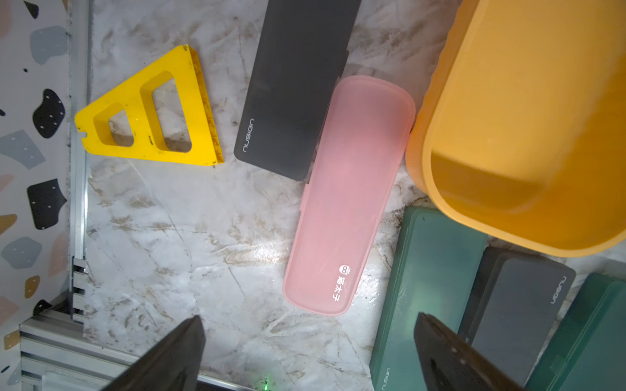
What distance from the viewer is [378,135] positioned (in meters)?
0.198

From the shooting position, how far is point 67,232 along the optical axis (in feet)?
0.961

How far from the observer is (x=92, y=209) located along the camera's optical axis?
235mm

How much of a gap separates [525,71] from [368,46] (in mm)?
136

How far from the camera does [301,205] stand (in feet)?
0.693

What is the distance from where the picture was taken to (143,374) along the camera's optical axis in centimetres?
6.4

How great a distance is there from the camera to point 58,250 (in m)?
0.289

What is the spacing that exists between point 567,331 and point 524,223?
139 mm

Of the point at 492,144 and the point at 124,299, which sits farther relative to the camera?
the point at 124,299

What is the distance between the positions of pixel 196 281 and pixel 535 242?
30.6cm

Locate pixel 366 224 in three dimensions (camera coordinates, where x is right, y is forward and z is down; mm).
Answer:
(55, 210, 19)

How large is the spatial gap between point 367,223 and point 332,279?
6.3cm

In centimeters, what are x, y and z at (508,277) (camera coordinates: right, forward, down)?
(18.5, 20.4, 6.5)

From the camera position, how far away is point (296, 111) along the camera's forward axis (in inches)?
7.26

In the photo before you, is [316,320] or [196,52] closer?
[196,52]

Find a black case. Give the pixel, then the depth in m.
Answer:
(294,85), 0.180 m

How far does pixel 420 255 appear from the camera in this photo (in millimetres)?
205

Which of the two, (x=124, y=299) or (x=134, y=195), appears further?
(x=124, y=299)
